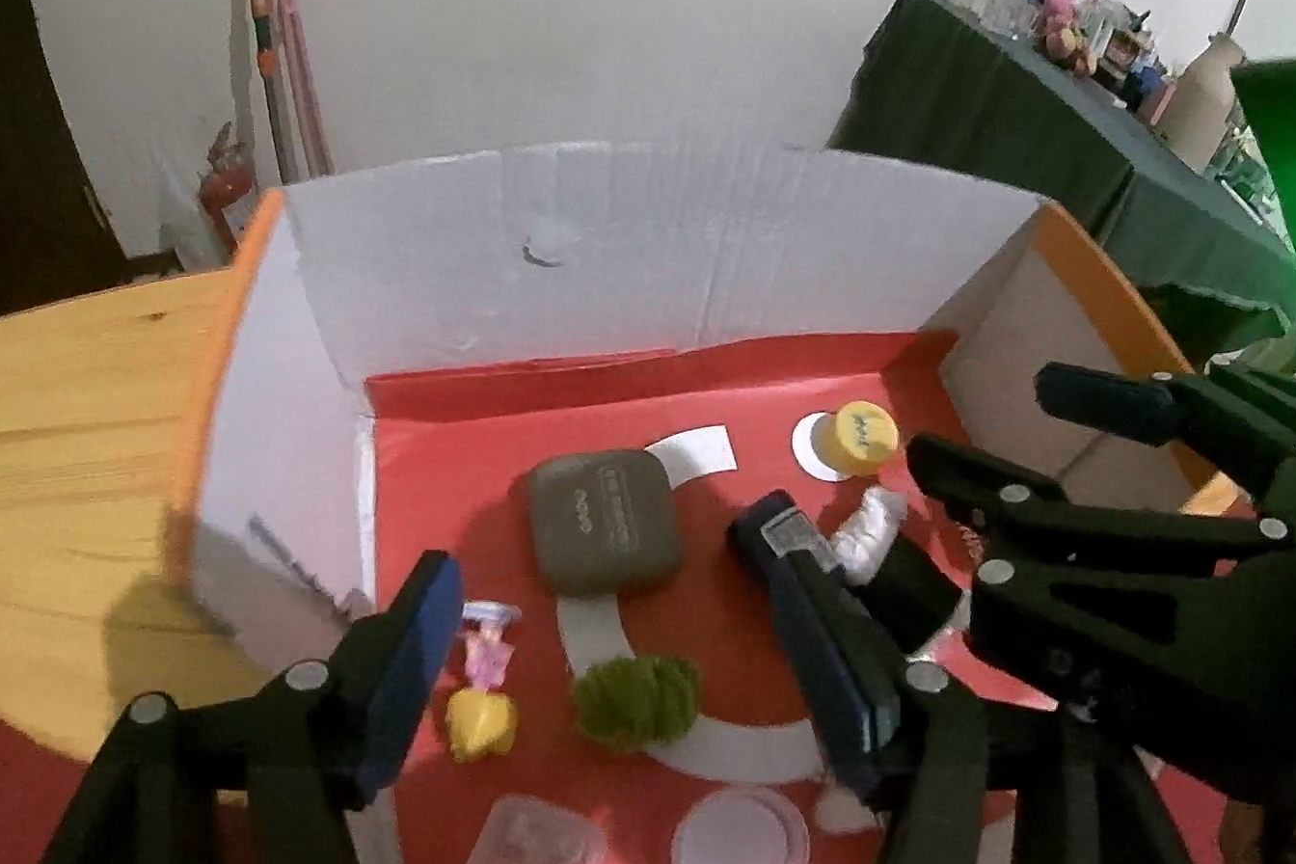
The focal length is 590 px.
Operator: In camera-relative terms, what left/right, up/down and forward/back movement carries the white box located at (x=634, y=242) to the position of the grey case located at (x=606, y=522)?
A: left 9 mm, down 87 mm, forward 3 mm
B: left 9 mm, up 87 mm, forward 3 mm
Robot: A
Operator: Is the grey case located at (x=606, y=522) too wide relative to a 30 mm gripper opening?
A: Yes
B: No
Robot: A
